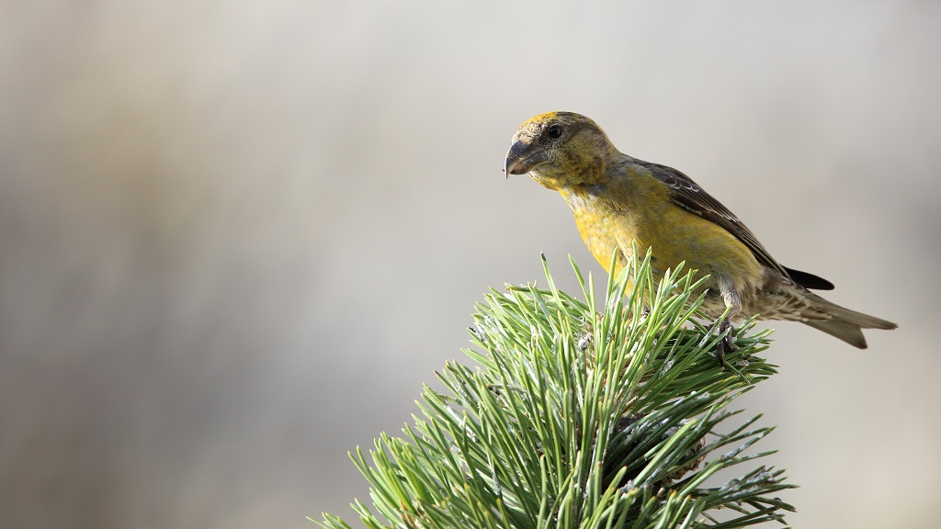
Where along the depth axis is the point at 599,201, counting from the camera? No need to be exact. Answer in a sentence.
The image puts the point at 599,201 at a depth of 39 cm.
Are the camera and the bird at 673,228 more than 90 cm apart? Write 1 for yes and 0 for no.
0
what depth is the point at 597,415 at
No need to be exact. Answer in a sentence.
Measured from the camera, the point at 597,415 is 24 cm away.
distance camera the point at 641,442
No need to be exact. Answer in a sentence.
Relative to the camera, the point at 641,442 sits at a depth of 24 cm.
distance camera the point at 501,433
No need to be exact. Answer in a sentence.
Along the camera's viewing axis, the point at 501,433 is 23 cm out.
